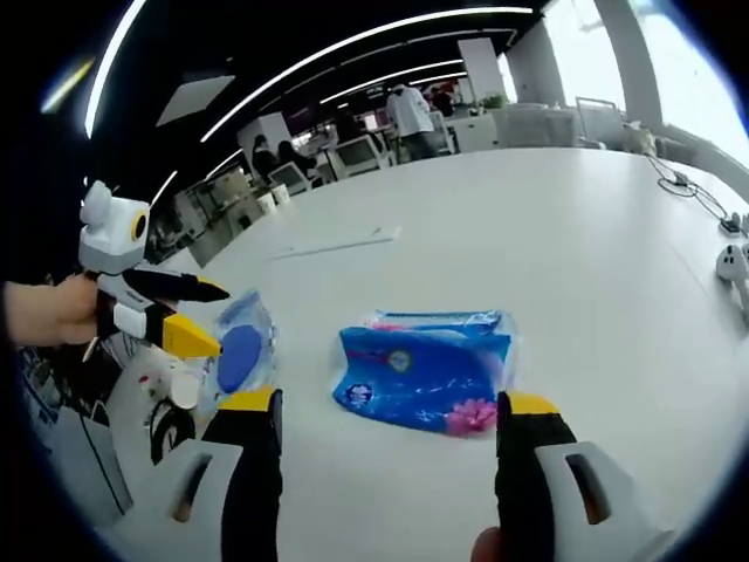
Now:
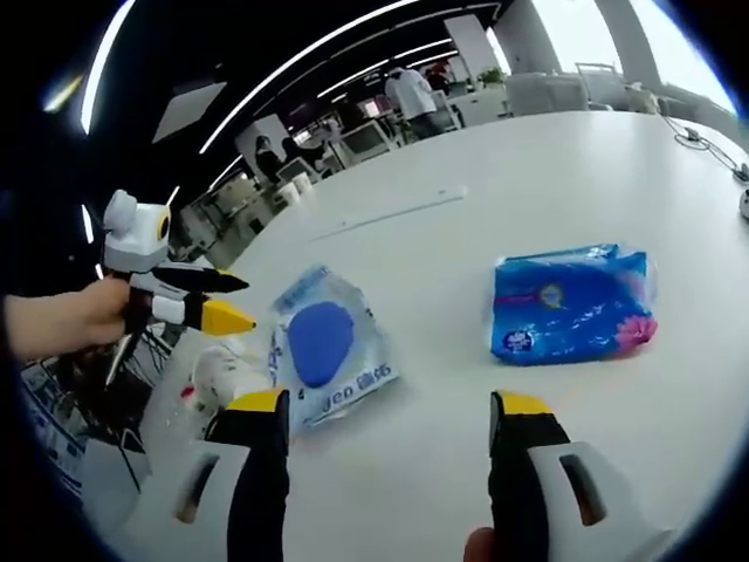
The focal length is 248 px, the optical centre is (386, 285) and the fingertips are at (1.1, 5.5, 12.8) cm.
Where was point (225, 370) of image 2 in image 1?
[168, 367]
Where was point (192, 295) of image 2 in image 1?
[155, 306]
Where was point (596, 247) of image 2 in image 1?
[483, 313]
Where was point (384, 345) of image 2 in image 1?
[270, 373]
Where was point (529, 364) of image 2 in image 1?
[366, 416]
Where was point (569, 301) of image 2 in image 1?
[416, 369]
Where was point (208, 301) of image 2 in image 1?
[171, 316]
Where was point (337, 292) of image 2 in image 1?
[260, 317]
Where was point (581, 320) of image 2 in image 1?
[426, 389]
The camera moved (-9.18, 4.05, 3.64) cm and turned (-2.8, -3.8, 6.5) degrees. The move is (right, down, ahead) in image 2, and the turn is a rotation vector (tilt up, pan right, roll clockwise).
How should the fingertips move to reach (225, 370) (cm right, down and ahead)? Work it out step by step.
Same point in image 1: (168, 367)
Lens distortion: too large to triangulate
Depth by eye: about 19.5 cm
Right of the camera: about -15.9 cm
Down from the camera: about 8.4 cm
From the fingertips = (right, down, depth) - fingertips = (-15.9, 8.4, 19.5) - (1.1, 5.5, 12.8) = (-17.0, 2.9, 6.7) cm
Between the fingers? no
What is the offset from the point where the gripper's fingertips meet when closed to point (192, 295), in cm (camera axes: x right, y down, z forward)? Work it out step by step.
Same point in image 1: (155, 306)
Lens distortion: too large to triangulate
Depth by eye: about 15.7 cm
Right of the camera: about -16.0 cm
Down from the camera: about 0.9 cm
From the fingertips = (right, down, depth) - fingertips = (-16.0, 0.9, 15.7) - (1.1, 5.5, 12.8) = (-17.1, -4.6, 2.9) cm
Between the fingers? no
